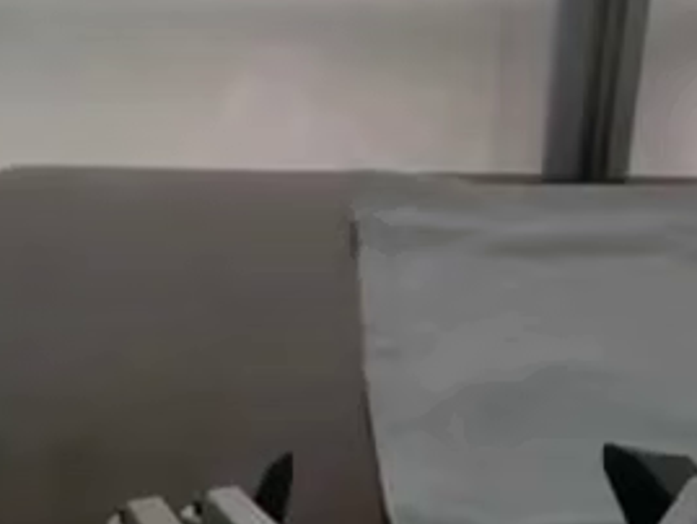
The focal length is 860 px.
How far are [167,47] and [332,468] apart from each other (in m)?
0.635

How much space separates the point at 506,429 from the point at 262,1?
621mm

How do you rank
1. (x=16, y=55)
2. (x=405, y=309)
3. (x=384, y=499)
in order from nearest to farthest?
(x=384, y=499) < (x=405, y=309) < (x=16, y=55)

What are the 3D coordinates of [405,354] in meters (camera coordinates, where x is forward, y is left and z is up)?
(0.404, -0.028, -0.044)

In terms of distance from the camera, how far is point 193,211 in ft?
1.932

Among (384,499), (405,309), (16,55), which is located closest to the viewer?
(384,499)

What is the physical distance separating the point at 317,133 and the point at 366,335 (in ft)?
1.669

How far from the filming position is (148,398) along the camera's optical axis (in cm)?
36.9

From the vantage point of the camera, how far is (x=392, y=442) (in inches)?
13.32

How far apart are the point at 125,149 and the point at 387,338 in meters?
0.552

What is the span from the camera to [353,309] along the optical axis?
44.9cm

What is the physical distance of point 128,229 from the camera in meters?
0.556

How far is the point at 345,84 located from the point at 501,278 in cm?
45.3

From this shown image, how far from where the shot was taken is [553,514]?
29.7 centimetres

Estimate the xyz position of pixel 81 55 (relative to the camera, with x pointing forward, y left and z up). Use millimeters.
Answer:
(859, 259, 201)

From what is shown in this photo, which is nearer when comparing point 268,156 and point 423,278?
point 423,278

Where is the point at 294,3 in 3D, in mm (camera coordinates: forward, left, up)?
(856, 52, 256)

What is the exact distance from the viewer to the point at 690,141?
2.990ft

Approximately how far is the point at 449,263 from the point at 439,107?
428 mm

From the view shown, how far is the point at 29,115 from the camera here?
87.1 cm

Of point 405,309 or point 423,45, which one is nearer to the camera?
point 405,309

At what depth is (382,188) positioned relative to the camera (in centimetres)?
63.6

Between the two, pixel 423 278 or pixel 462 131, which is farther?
pixel 462 131
